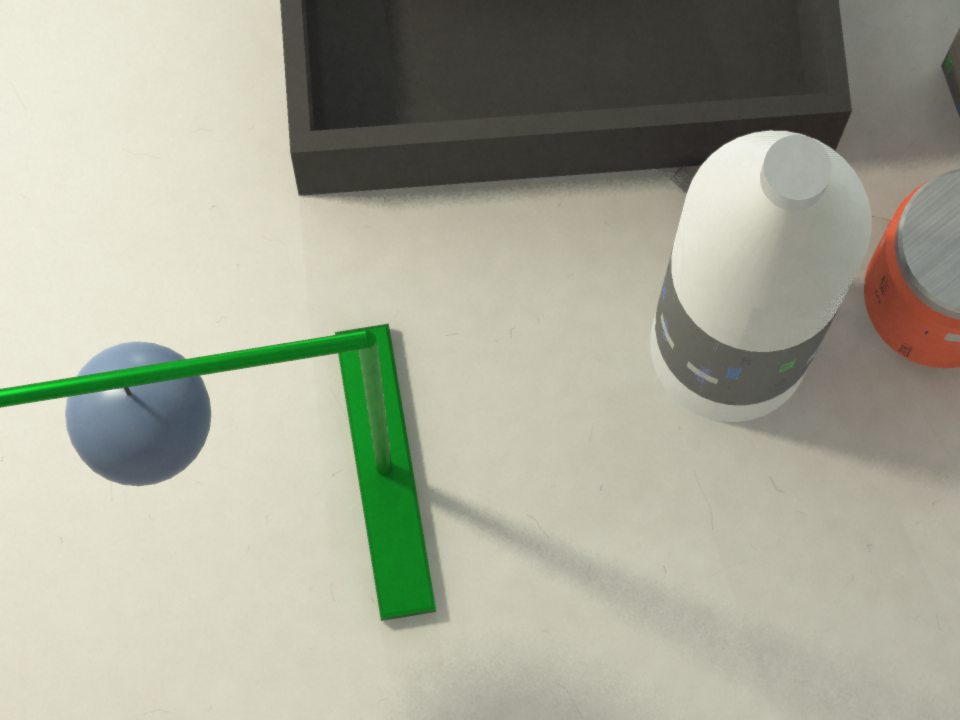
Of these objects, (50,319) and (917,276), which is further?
(50,319)

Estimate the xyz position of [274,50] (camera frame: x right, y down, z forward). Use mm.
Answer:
(-116, -175, 1530)

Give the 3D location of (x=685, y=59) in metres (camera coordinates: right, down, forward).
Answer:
(0.116, -0.169, 1.526)

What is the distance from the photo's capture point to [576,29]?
153.0cm

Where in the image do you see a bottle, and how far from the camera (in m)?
(757, 273), 1.238 m

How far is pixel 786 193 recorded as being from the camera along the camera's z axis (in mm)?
1185

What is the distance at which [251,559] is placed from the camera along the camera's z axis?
145.9 centimetres

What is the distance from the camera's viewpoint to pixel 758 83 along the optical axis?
1.523m

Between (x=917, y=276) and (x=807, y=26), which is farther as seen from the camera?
(x=807, y=26)

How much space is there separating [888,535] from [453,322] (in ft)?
0.866

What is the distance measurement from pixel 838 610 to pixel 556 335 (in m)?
0.214

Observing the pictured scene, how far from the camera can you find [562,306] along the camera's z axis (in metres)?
1.494

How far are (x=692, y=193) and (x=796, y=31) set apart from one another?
0.985 ft

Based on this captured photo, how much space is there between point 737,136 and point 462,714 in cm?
34.5

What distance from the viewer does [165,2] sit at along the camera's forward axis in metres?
1.536

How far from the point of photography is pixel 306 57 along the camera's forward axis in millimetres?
1472

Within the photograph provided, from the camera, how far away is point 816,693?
4.733 feet
